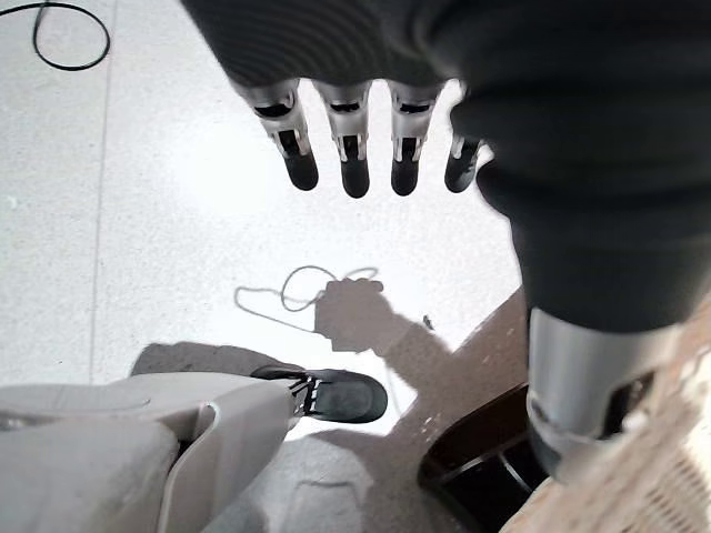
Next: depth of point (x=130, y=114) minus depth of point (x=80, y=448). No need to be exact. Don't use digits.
four hundred thirteen millimetres
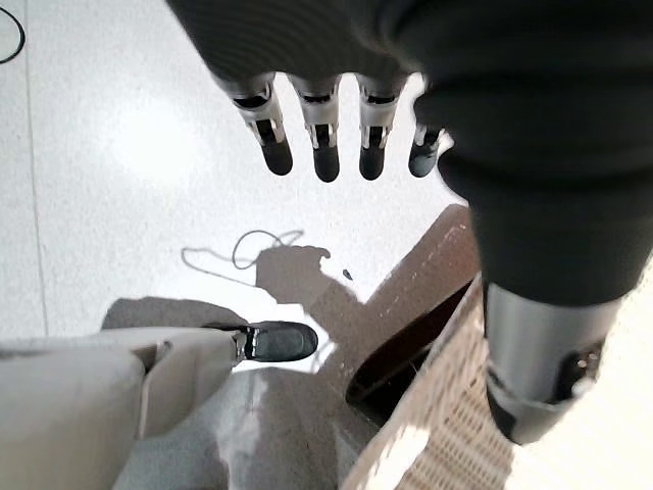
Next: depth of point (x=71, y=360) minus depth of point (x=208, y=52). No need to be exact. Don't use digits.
one hundred eleven millimetres
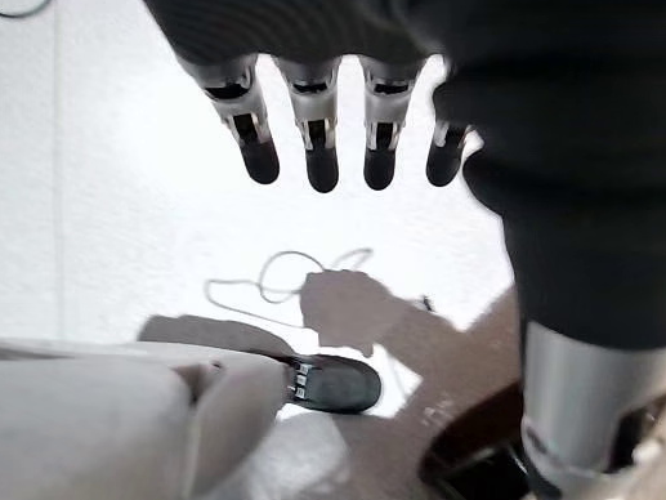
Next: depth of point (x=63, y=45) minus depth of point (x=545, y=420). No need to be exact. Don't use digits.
five hundred ten millimetres
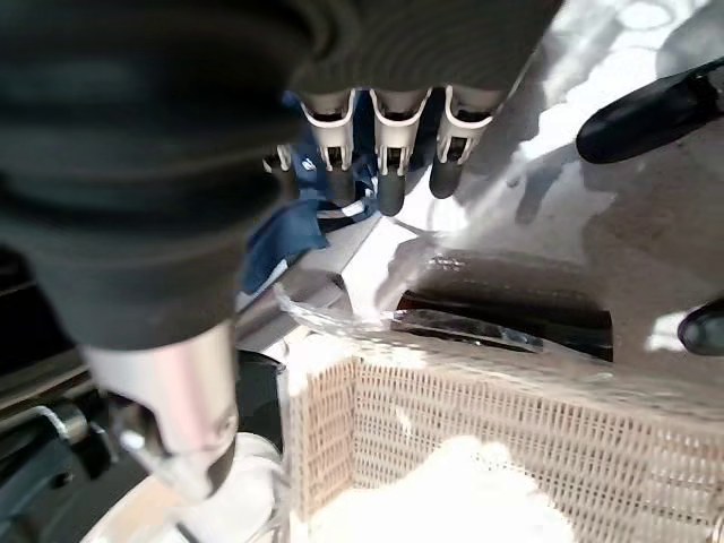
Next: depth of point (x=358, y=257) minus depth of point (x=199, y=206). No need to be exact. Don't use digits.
six hundred thirty-one millimetres
